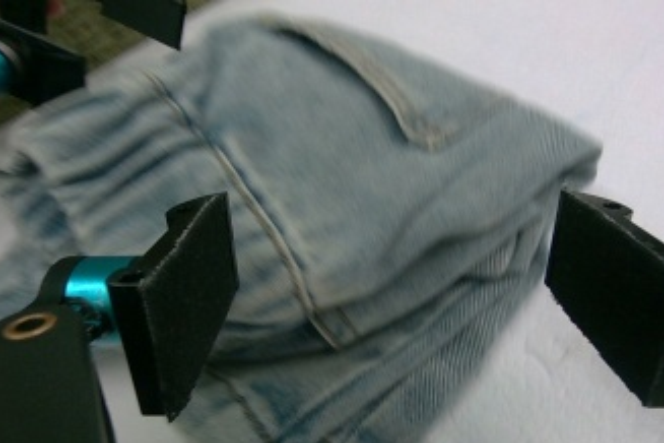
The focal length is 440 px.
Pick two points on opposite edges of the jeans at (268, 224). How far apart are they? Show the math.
Actual size ≈ 15.9 cm
Endpoints: (69, 95), (480, 361)
Size in pixels = √((480 - 69)² + (361 - 95)²) = 490 px
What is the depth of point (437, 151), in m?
0.140
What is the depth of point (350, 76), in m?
0.157
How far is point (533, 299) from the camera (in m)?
0.155
